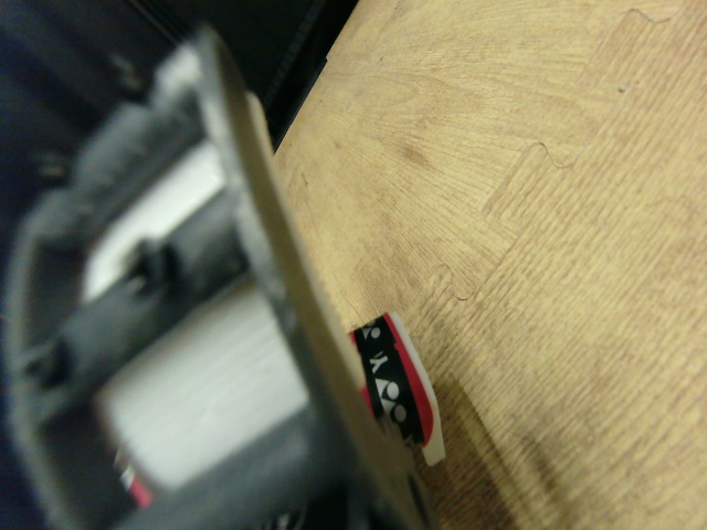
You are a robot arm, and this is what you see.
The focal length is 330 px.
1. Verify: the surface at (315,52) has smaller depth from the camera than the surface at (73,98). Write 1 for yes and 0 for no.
0
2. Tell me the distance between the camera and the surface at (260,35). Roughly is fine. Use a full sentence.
The surface at (260,35) lies at roughly 594 mm from the camera.
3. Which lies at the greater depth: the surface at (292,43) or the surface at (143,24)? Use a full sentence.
Depth comparison of the surface at (292,43) and the surface at (143,24): the farther is the surface at (292,43).
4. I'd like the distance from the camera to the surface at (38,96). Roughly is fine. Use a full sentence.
The picture puts the surface at (38,96) at a depth of 486 mm.
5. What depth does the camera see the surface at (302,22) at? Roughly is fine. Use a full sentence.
The surface at (302,22) appears at a camera distance of 620 mm.
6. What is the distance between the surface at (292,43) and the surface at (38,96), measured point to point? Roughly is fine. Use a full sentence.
The distance of the surface at (292,43) from the surface at (38,96) is about 420 mm.
